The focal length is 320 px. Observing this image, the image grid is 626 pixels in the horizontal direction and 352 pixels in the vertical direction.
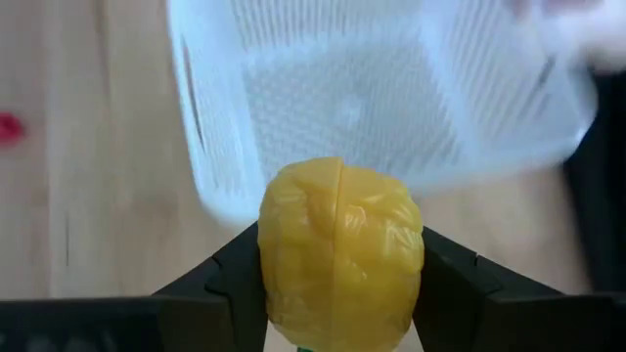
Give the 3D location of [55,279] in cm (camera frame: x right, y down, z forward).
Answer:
(-17.5, 7.1, 21.6)

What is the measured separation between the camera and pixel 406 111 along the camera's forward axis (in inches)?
9.77

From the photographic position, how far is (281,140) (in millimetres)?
240

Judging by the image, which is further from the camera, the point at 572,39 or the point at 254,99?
the point at 572,39

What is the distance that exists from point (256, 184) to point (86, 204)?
0.123m

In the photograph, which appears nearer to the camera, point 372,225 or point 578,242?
point 372,225

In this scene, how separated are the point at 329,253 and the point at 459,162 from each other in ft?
0.676

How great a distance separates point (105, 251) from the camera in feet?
0.723

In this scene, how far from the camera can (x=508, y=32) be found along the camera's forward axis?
0.238m

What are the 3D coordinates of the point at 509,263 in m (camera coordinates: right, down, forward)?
(0.143, 0.064, 0.228)

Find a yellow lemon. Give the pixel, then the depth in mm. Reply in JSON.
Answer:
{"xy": [340, 225], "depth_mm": 74}

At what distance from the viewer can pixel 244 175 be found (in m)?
0.230

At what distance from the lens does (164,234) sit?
22.4 centimetres

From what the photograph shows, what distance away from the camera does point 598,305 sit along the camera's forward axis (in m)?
0.040

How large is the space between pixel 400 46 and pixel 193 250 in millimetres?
225

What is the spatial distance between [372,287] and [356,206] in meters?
0.019

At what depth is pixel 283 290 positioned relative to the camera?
77 millimetres

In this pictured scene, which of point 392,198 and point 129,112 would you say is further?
point 129,112
